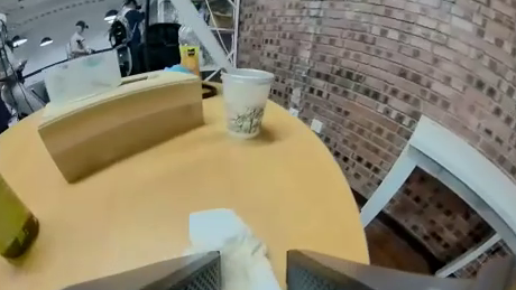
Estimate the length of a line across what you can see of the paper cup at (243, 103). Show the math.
Physical span ≈ 5.9 cm
Edge pixels: (224, 103), (266, 103)
Apparent span = 266 - 224 = 42 px
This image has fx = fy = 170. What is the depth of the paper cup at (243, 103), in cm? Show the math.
Depth = focal length · physical span / apparent span = 170 · 5.9 / 42 = 23.9 cm
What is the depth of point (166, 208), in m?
0.157
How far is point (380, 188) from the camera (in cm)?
49.8
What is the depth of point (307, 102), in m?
1.261
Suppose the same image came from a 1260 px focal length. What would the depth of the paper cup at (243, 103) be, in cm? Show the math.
Depth = focal length · physical span / apparent span = 1260 · 5.9 / 42 = 177.0 cm
